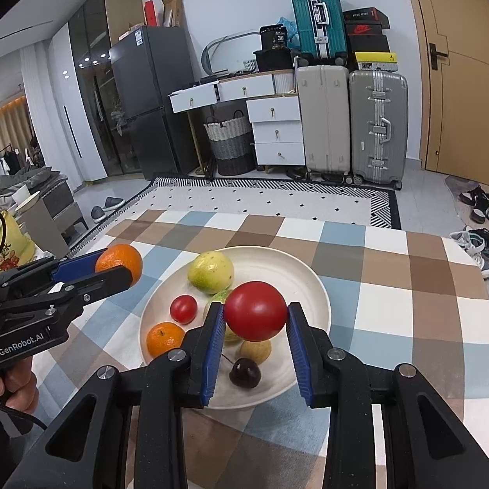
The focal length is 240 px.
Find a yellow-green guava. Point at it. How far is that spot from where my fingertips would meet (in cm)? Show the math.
Where the fingertips would meet: pixel (256, 317), depth ≈ 12.9 cm
Yellow-green guava: pixel (210, 272), depth ≈ 27.7 cm
Ahead = object depth - fingertip depth = 27.7 - 12.9 = 14.8 cm
Right of the fingertips ≈ -5.2 cm
Down from the fingertips ≈ -1.2 cm
Straight-line distance = √(ahead² + right² + down²) = √(14.8² + (-5.2)² + (-1.2)²) = 15.7 cm
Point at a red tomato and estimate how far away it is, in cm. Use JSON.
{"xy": [255, 311], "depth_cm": 11.2}
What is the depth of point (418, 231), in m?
1.119
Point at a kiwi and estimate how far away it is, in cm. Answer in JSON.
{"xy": [256, 351], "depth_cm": 21.1}
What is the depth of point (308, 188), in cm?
160.6
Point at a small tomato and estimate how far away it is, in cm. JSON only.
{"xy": [184, 309], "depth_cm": 26.2}
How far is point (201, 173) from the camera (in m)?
2.124
